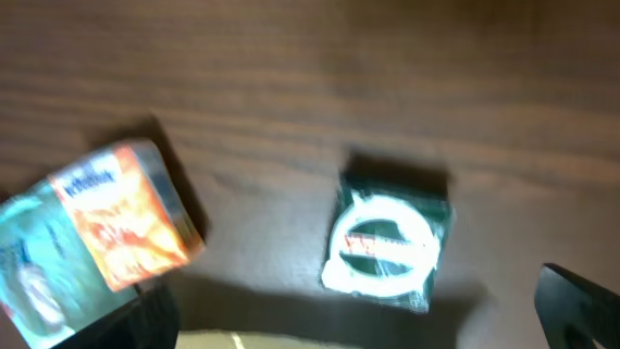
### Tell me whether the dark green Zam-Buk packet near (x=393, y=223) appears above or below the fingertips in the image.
Above

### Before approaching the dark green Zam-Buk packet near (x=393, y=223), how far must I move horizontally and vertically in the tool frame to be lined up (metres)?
Right by 0.024 m, down by 0.025 m

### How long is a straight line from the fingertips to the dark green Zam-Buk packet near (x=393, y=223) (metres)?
Around 0.090 m

